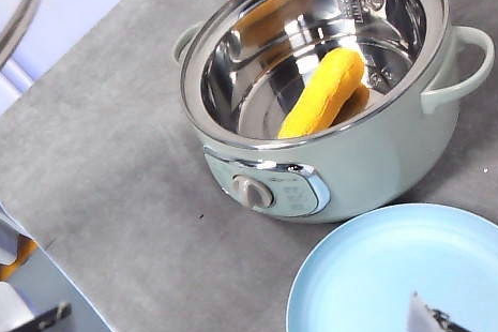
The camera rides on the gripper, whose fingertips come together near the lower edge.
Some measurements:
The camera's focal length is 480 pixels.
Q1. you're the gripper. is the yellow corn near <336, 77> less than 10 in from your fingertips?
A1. no

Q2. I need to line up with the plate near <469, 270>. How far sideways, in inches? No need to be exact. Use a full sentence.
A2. The side offset from the fingertips to the plate works out to 7 in right.

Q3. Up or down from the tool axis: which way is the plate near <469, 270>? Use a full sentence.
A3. For pointing at the plate near <469, 270>, the required vertical shift in the end effector's frame is down.

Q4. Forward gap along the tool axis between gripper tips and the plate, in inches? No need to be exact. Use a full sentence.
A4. The axial distance from the jaws to the plate is 10 in.

